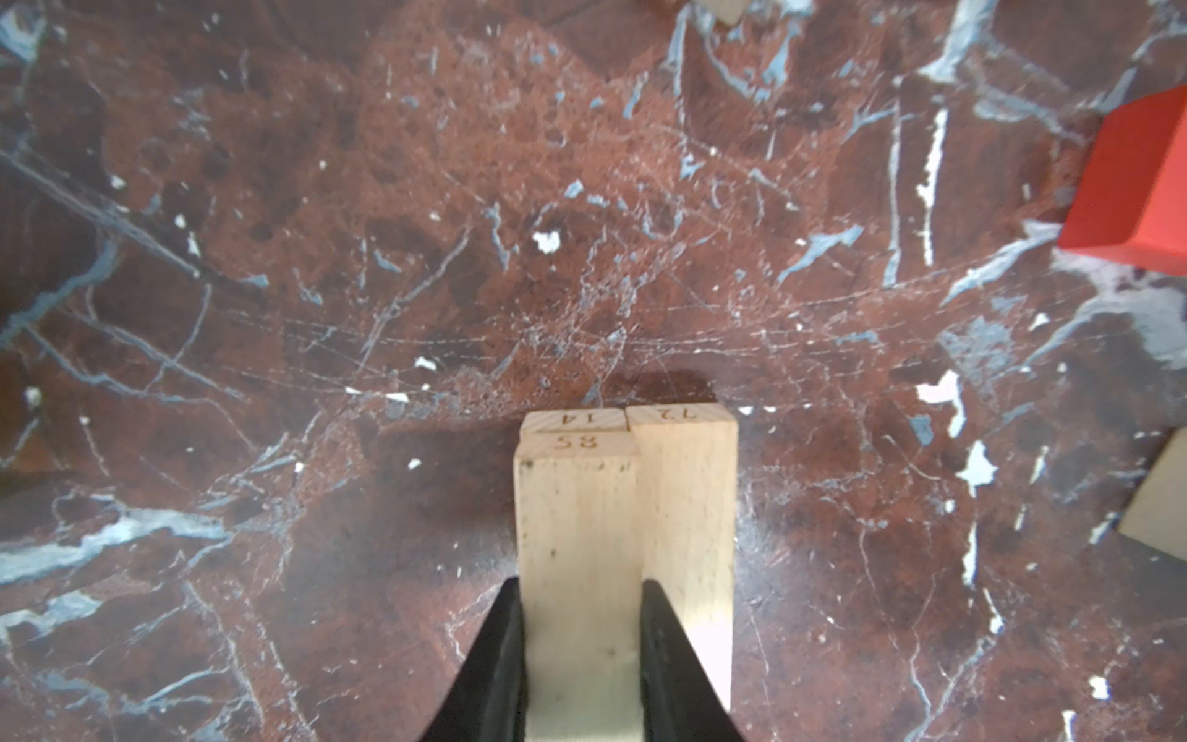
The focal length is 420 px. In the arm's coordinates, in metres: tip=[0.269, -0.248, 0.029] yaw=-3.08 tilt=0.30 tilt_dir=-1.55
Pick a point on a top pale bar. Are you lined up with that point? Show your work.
Top pale bar: pixel (577, 514)
Where the gripper would land: (587, 611)
Gap right in the picture ~ -0.002 m
Gap up in the picture ~ 0.026 m
Picture right, in the arm's axes = (cos(yaw), sin(yaw)) = (cos(-3.08), sin(-3.08)) = (-0.998, -0.062)
Picture up, in the arm's axes = (-sin(yaw), cos(yaw)) = (0.062, -0.998)
Move = gap right * picture right + gap up * picture up = -0.002 * (-0.998, -0.062) + 0.026 * (0.062, -0.998) = (0.004, -0.026) m
Goal = tip + move = (0.269, -0.248) + (0.004, -0.026) = (0.273, -0.274) m
Length of the move = sqrt(0.004**2 + (-0.026)**2) = 0.026 m
Lined up (within 0.02 m)? 0.026 >= 0.02, so no
